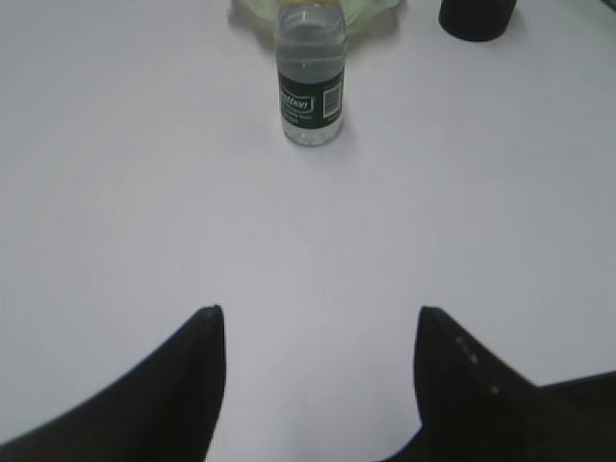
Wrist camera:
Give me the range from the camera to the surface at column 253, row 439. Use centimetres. 31.0 centimetres
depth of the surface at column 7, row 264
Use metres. 0.380 metres
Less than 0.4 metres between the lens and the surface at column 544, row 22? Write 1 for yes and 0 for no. 0
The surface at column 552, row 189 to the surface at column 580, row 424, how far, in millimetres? 397 millimetres
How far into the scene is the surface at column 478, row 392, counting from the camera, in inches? 3.2 inches
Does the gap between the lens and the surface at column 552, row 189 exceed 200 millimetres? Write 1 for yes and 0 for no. 1
